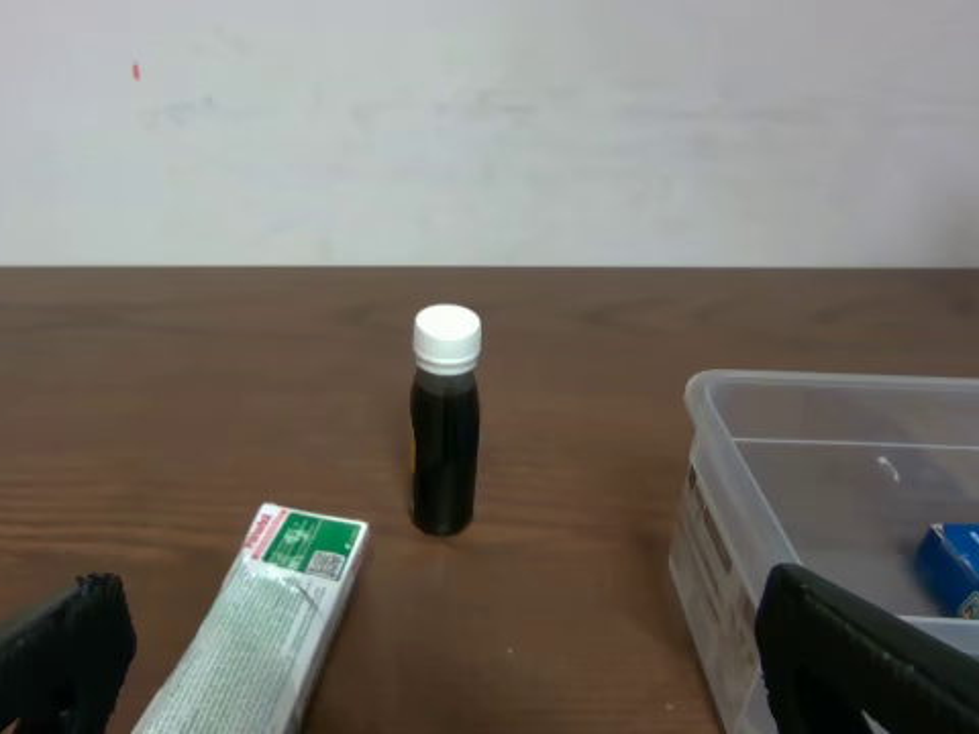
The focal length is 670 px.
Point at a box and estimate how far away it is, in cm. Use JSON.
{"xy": [241, 682], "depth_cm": 23.4}
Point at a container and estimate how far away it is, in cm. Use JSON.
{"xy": [843, 459], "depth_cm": 29.7}
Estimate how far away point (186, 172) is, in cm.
56.7
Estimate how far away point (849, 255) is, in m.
0.624
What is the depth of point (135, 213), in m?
0.584
